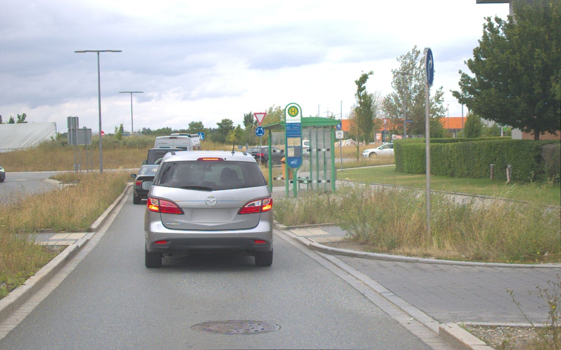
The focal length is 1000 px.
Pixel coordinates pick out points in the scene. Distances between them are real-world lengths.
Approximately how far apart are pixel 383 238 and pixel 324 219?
5001 mm

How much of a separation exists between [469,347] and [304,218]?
13.6 m

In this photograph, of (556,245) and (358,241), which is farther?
(358,241)

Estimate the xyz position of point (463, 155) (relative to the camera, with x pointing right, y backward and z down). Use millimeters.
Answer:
(7421, -40267, -658)

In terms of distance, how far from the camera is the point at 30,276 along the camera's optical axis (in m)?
11.9

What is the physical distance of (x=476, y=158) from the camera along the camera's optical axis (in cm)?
3864

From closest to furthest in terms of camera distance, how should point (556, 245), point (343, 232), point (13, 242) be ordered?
point (13, 242), point (556, 245), point (343, 232)

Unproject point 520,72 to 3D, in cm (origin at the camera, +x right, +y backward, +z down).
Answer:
(768, -3180, -314)

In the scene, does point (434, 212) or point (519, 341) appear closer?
point (519, 341)

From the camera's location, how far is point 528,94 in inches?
1255

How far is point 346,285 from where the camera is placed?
1185 cm

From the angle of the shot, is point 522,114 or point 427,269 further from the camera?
point 522,114

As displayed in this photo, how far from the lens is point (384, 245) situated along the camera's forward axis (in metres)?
15.8

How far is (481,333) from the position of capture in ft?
26.4

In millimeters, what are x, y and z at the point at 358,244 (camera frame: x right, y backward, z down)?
(1281, -16176, 1181)

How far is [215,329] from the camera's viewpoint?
29.5 ft

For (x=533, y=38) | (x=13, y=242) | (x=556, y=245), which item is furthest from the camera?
(x=533, y=38)

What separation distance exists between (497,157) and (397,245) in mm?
21860

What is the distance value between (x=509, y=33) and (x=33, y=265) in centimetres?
2414

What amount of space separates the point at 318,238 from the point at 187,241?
5.24 meters

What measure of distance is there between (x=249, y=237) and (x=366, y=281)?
5.31 ft

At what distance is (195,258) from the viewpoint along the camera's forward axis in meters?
13.0

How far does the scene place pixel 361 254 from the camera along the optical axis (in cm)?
1452
